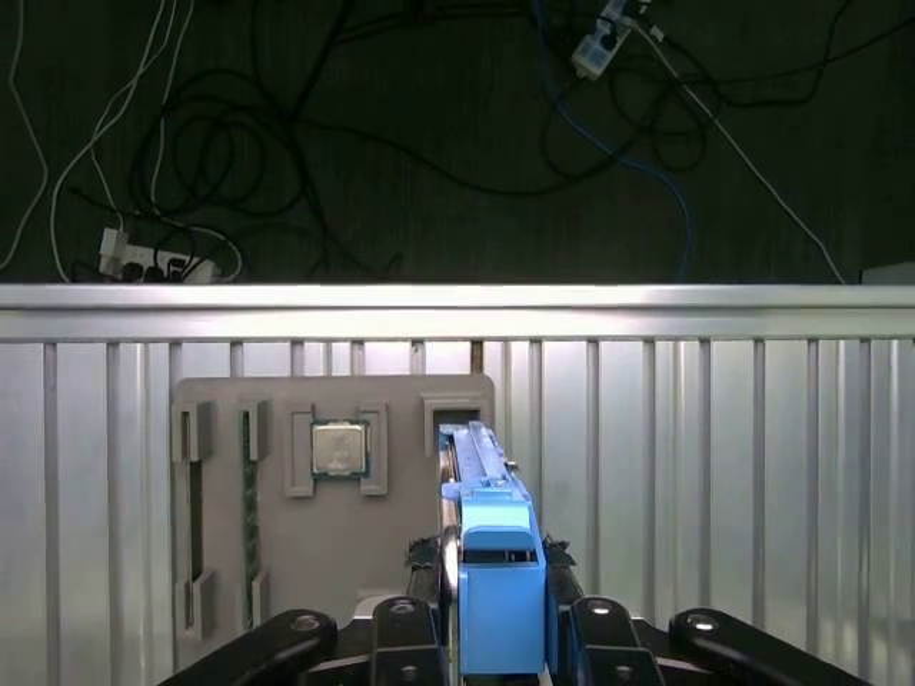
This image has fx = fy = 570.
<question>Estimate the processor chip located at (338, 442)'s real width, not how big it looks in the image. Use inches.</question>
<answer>~1.3 in</answer>
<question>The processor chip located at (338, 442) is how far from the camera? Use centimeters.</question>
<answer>~35.3 cm</answer>
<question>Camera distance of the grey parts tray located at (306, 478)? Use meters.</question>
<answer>~0.355 m</answer>
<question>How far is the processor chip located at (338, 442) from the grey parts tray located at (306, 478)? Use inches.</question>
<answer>~1.2 in</answer>
